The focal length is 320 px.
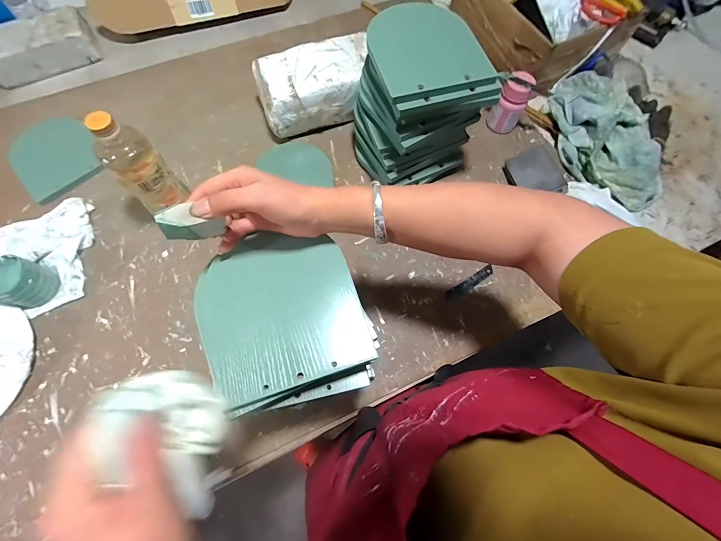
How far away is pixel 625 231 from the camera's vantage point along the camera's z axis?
9.42 inches

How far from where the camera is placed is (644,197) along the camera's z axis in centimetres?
57.7

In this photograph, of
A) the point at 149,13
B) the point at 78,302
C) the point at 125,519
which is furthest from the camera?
the point at 149,13

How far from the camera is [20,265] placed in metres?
0.484

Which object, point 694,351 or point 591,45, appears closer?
point 694,351

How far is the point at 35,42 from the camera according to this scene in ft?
2.179

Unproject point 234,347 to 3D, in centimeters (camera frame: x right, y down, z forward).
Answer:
(-11.7, 7.2, 29.9)

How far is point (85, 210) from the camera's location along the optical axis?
22.57 inches

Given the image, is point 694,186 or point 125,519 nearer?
point 125,519

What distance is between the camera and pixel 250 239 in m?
0.348

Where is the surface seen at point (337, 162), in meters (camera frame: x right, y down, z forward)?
(-0.045, -0.217, 0.643)

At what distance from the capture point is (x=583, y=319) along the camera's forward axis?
0.806 feet

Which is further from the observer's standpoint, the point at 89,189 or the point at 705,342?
the point at 89,189

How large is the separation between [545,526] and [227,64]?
2.950 feet

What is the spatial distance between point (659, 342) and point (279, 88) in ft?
2.005

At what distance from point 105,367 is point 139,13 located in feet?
2.575

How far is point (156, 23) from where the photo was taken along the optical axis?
755 mm

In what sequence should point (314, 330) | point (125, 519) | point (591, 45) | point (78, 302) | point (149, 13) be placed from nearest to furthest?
point (125, 519) → point (314, 330) → point (78, 302) → point (591, 45) → point (149, 13)

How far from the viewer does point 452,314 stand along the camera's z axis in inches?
20.55

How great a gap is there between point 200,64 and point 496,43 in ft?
2.176

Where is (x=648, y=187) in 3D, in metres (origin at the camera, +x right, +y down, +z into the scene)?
(0.514, -0.147, 0.572)

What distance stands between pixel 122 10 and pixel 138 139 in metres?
0.548

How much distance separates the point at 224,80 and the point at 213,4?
0.701 ft
